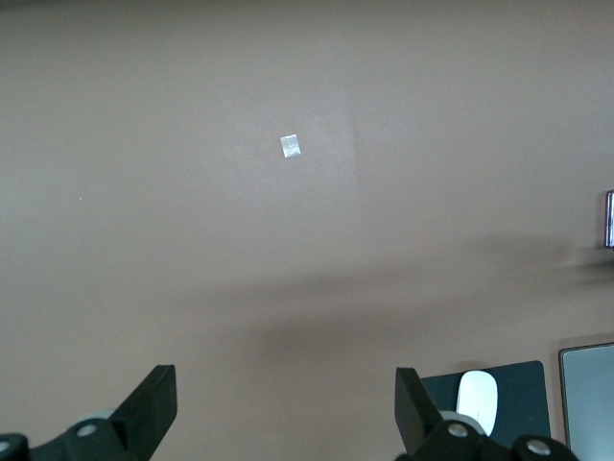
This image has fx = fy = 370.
Need depth of the mouse at pixel <477, 398> from the camera. Roughly is fine.
563 mm, roughly.
I'd like the distance from the camera to the spot at pixel <232, 101>. Roughly is fine.
About 538 mm from the camera.
Q: distance between the spot at pixel <232, 101> and the mouse at pixel <477, 398>? Roughly is fine.
The distance is about 576 mm.
How far is the spot at pixel <568, 340> from me, looking through this camera? Roughly is fine.
573 mm or so.
camera-to-spot at pixel <2, 218> minus camera-to-spot at pixel <121, 428>? Roughly is fine.
Close to 441 mm.
From the viewpoint of this shot, is the spot at pixel <509, 395> under 1400 mm away? Yes or no?
Yes.
Range to the spot at pixel <294, 186>? Roughly is fine.
Roughly 551 mm.
